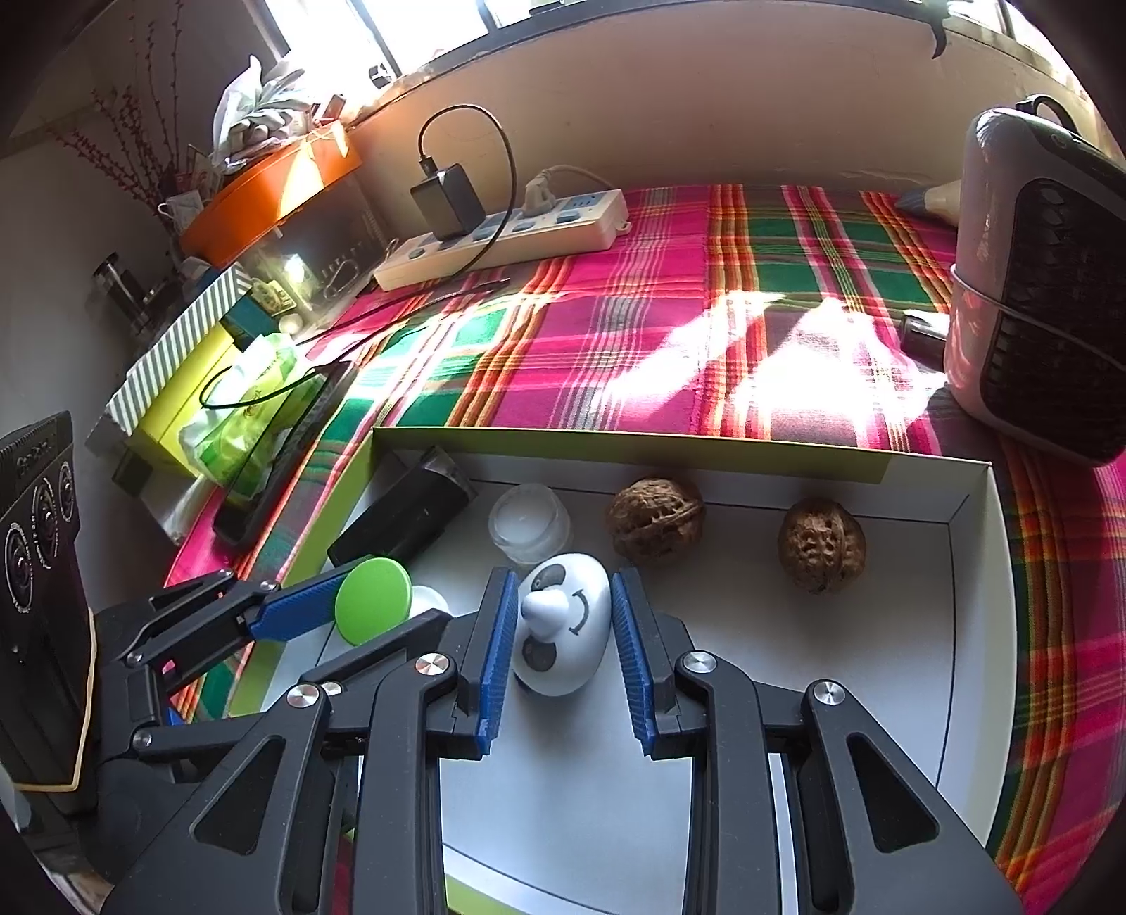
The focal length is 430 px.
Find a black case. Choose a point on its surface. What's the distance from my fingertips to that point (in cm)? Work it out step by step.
Where the fingertips would meet: pixel (563, 591), depth ≈ 12.9 cm
Black case: pixel (400, 514), depth ≈ 15.7 cm
Ahead = object depth - fingertip depth = 15.7 - 12.9 = 2.8 cm
Right of the fingertips ≈ -6.2 cm
Down from the fingertips ≈ -2.1 cm
Distance = √(ahead² + right² + down²) = √(2.8² + (-6.2)² + (-2.1)²) = 7.1 cm
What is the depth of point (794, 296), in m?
0.198
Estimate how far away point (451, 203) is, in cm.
31.6
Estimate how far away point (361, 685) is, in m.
0.097
